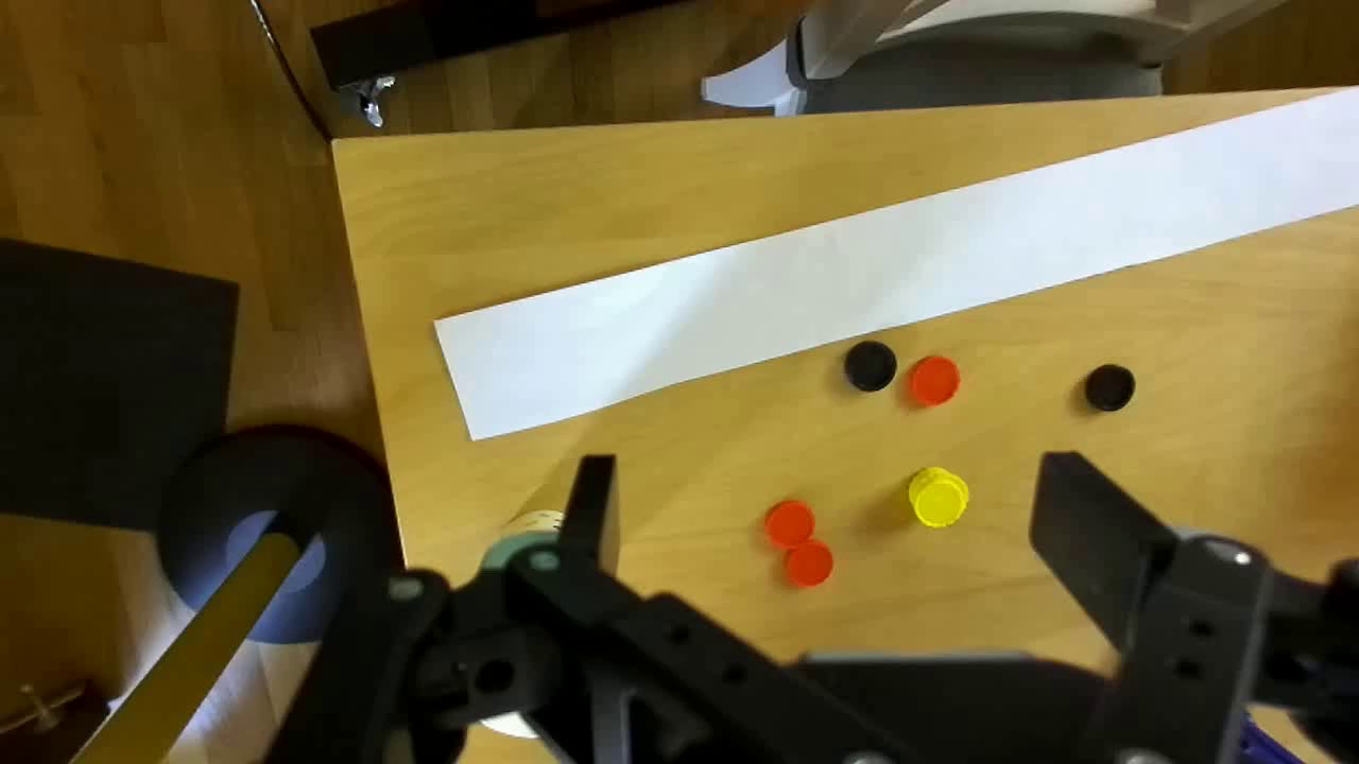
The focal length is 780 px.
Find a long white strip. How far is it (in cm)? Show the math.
Position in the image: (827, 276)
Edge pixels: (895, 204), (925, 319)
Apparent size = sqrt((925 - 895)**2 + (319 - 204)**2) = 119 px
Actual size ~ 7.4 cm
Distance = focal length * actual size / apparent size = 780 * 7.4 / 119 = 48.5 cm
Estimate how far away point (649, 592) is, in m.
0.502
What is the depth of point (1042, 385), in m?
0.510
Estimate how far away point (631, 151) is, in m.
0.431
